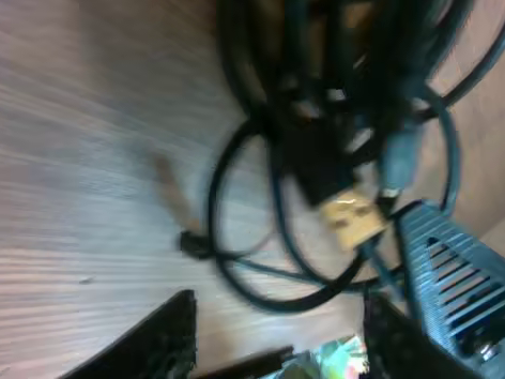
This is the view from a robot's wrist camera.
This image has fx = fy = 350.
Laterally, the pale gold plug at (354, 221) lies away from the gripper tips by 18 millimeters to the right.
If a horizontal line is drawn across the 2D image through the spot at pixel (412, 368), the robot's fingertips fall above it.
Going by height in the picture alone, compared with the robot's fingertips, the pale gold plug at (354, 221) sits higher.
